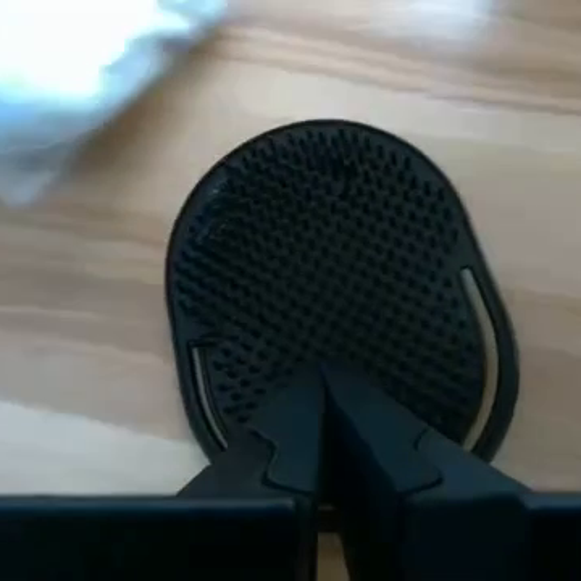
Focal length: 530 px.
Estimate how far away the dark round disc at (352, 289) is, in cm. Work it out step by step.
Real span ≈ 7.6 cm
Edges: (166, 288), (496, 290)
Span in the image = sqrt((496 - 166)^2 + (290 - 288)^2) = 330 px
Distance from the camera = focal length * real span / span in the image = 530 * 7.6 / 330 = 12.2 cm
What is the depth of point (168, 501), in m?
0.035
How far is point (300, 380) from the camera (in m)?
0.095
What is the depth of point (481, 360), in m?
0.114
